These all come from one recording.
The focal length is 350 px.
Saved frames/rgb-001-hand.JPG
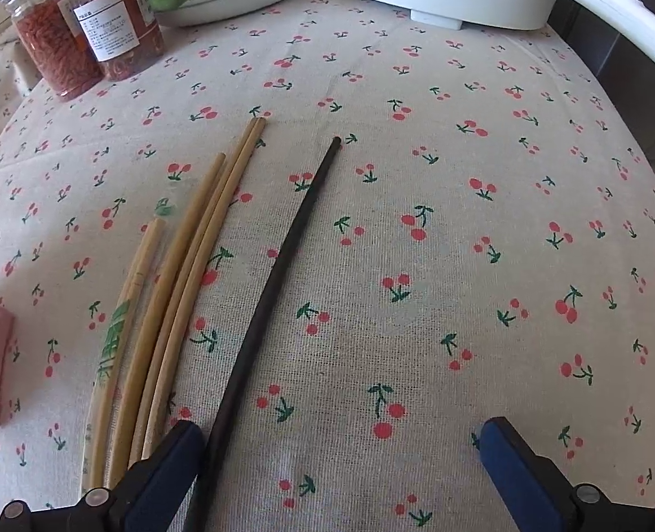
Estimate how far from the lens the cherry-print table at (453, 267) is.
I'd say 0.131 m.
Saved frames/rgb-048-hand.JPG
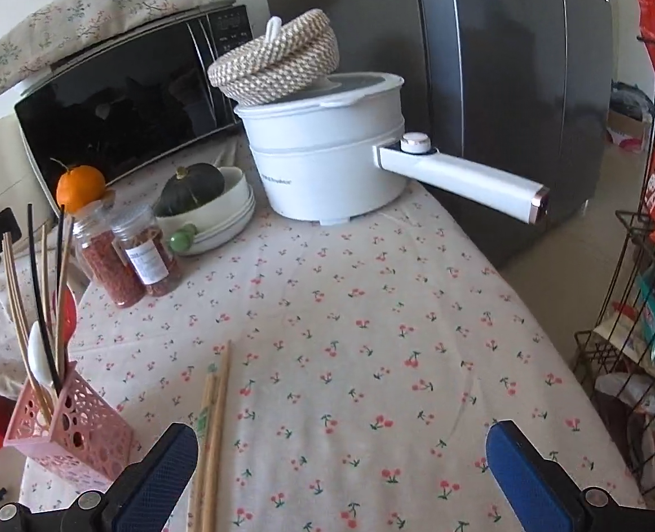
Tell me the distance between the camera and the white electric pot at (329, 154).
Estimated at 0.407 m.
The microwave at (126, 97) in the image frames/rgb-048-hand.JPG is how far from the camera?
Estimated at 0.484 m.
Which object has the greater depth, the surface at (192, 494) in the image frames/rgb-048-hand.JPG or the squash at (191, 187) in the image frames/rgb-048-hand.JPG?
The farther one is the squash at (191, 187) in the image frames/rgb-048-hand.JPG.
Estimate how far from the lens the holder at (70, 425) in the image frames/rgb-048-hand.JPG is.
Roughly 0.193 m.
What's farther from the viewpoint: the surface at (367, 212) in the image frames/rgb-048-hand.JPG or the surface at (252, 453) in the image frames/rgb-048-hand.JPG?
The surface at (367, 212) in the image frames/rgb-048-hand.JPG is further.
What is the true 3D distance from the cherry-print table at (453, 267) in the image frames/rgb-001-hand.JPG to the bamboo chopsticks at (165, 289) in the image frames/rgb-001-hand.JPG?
Straight line: 0.114 m.
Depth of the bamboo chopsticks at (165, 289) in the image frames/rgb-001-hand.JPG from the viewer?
It's about 0.127 m away.
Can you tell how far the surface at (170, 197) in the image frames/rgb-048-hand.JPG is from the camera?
Roughly 0.456 m from the viewpoint.
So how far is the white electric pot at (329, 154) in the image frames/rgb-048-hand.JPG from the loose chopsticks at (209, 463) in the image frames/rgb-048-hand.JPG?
Best guess: 0.351 m.
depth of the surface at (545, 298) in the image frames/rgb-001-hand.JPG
Close to 0.123 m.
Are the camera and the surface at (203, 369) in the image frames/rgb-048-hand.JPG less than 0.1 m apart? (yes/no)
no
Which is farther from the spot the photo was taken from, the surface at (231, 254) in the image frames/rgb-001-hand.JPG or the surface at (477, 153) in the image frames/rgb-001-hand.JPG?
The more distant is the surface at (477, 153) in the image frames/rgb-001-hand.JPG.
